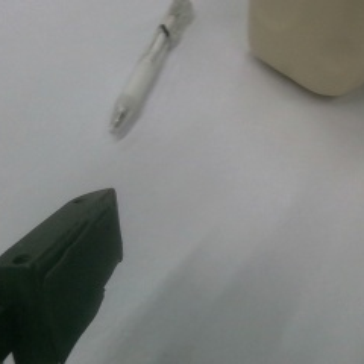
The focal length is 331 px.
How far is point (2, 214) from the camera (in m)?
0.14
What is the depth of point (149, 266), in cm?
13.5
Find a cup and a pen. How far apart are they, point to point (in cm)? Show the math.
Cup: at (331, 37), depth ≈ 16.3 cm
Pen: at (147, 64), depth ≈ 19.8 cm
Offset across the image ≈ 10.0 cm
Depth offset = 19.8 − 16.3 = 3.5 cm
Total distance = √(offset across the image² + depth offset²) = √(10.0² + 3.5²) = 10.6 cm
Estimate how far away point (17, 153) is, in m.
0.16
